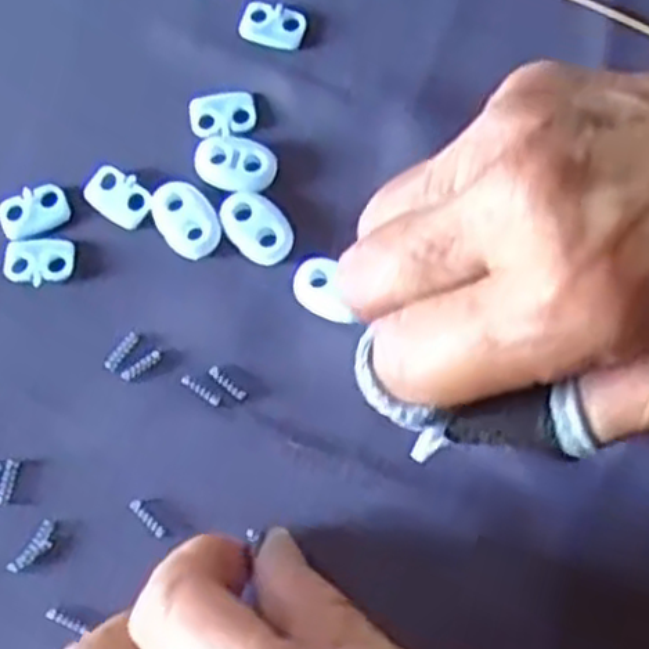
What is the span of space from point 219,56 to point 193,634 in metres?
0.166

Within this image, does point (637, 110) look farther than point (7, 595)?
No

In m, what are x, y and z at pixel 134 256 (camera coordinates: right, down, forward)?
(-0.052, -0.019, 0.271)

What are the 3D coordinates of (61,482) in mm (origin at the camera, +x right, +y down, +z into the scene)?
(-68, 41, 257)

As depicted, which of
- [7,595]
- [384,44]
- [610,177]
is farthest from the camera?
[384,44]

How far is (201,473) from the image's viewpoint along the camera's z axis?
10.10 inches

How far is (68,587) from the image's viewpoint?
0.250 metres

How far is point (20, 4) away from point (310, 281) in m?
0.121

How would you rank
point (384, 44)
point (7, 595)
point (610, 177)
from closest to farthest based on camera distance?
point (610, 177)
point (7, 595)
point (384, 44)

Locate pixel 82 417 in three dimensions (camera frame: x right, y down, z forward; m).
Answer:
(-0.064, 0.024, 0.261)

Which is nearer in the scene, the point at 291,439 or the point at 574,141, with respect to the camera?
the point at 574,141

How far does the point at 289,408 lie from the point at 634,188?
0.113 m

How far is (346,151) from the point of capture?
10.89 inches

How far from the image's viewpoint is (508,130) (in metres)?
0.199

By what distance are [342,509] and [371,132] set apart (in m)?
0.106

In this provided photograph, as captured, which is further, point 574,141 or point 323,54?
point 323,54

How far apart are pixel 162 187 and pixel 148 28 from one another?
5.3 centimetres

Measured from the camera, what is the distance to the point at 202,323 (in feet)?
0.871

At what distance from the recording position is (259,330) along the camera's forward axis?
0.265 m

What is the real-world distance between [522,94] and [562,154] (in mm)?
27

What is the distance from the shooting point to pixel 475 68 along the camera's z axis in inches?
11.17

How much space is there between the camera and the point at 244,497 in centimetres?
25.5

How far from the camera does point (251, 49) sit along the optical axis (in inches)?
11.22
